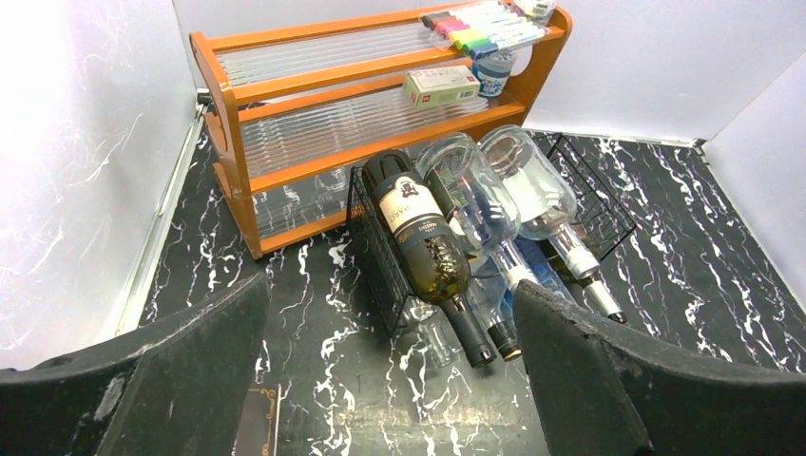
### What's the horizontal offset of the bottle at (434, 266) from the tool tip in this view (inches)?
1.8 inches to the right, roughly.

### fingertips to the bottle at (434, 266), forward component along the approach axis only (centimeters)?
Around 18.3 centimeters forward.

